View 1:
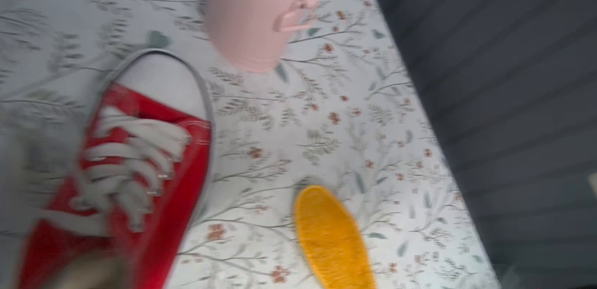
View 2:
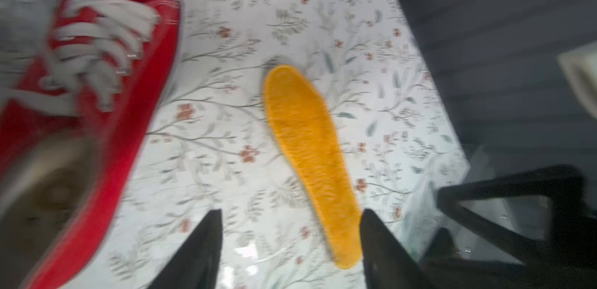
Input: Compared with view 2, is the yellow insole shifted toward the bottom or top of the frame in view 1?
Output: bottom
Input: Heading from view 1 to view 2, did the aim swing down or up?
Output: down
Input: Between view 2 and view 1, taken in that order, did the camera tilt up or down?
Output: up
